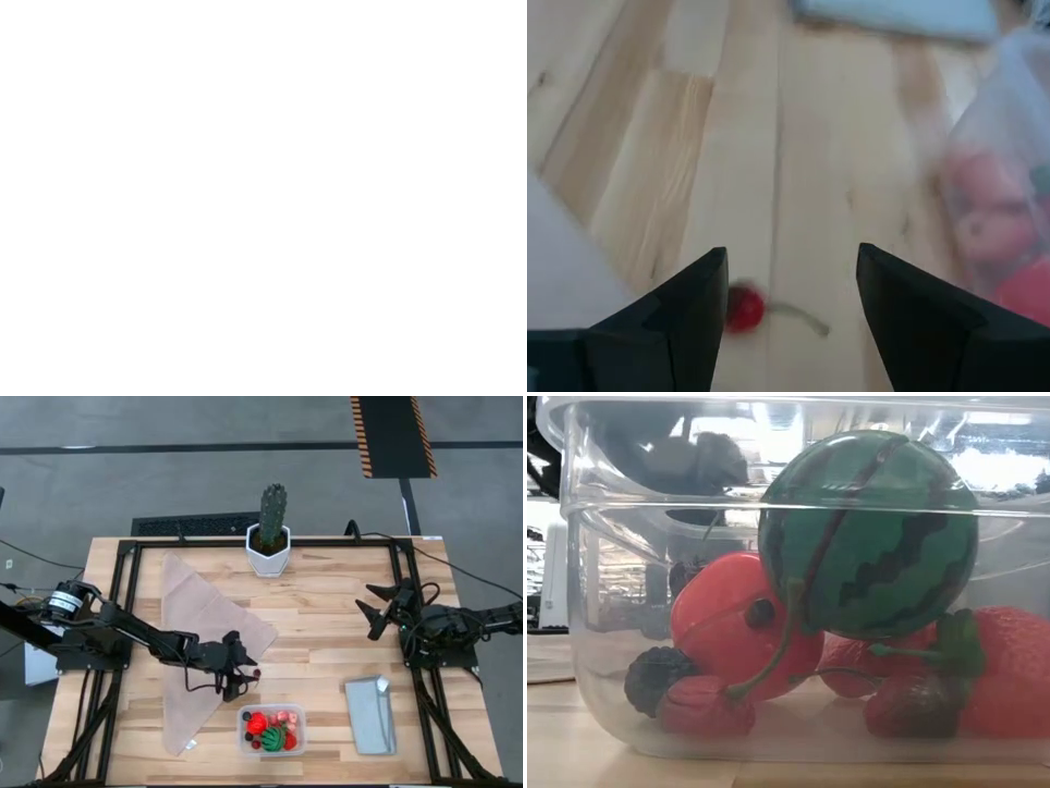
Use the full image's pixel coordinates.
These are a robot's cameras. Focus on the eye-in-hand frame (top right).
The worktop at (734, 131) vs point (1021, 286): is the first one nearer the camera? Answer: no
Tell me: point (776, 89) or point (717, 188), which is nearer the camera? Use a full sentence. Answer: In the comparison between point (776, 89) and point (717, 188), the closer to the camera is point (717, 188).
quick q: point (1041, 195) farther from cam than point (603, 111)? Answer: no
